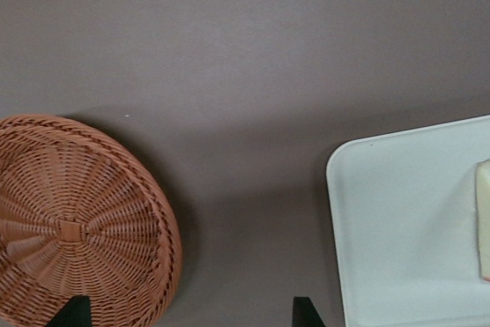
Q1. teleop check: sideways distance from claw to the round reddish-brown basket at <54, 215>? In mm, please.
A1. The left/right displacement of the round reddish-brown basket at <54, 215> relative to the tool tip is 194 mm left.

Q2. Moving forward 600 mm along where it's aimed, does the hand stay short of the round reddish-brown basket at <54, 215>? True or false?
A2. false

